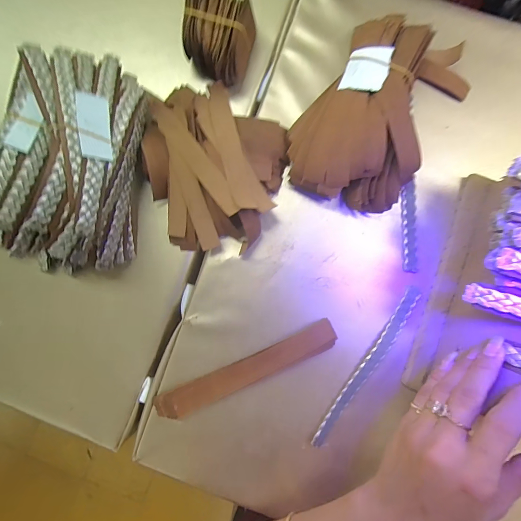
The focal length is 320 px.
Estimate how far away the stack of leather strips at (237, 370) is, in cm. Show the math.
Opposite edges: (157, 412), (334, 330)
Physical size ≈ 18.1 cm
Size in the image = √((334 − 157)² + (412 − 330)²) = 195 px
Depth = focal length × physical size ÷ size in the image = 320 × 18.1 ÷ 195 = 29.7 cm
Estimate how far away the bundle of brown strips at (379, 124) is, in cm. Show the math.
Opposite edges: (429, 26), (319, 196)
Physical size ≈ 18.5 cm
Size in the image = √((429 − 319)² + (196 − 26)²) = 202 px
Depth = focal length × physical size ÷ size in the image = 320 × 18.5 ÷ 202 = 29.3 cm
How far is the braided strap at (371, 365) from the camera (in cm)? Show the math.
Opposite edges: (419, 289), (313, 446)
Physical size ≈ 17.5 cm
Size in the image = √((419 − 313)² + (446 − 289)²) = 189 px
Depth = focal length × physical size ÷ size in the image = 320 × 17.5 ÷ 189 = 29.6 cm
